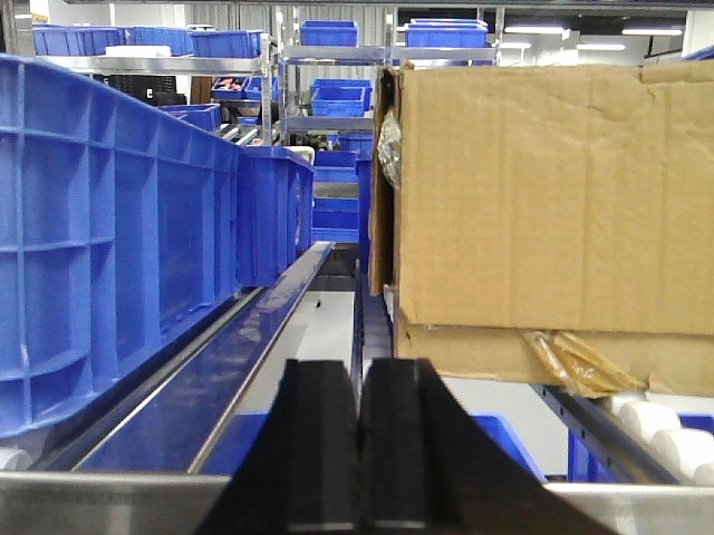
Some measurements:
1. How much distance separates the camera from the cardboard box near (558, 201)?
320mm.
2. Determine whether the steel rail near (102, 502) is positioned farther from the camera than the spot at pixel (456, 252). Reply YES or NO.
NO
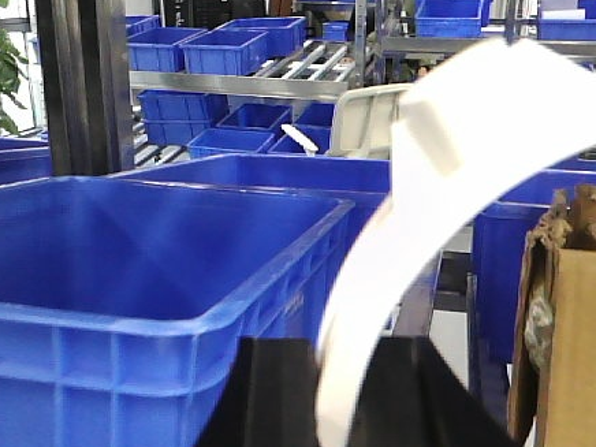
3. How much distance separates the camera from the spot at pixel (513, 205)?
755mm.
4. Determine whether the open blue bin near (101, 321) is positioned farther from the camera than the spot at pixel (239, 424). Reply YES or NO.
YES
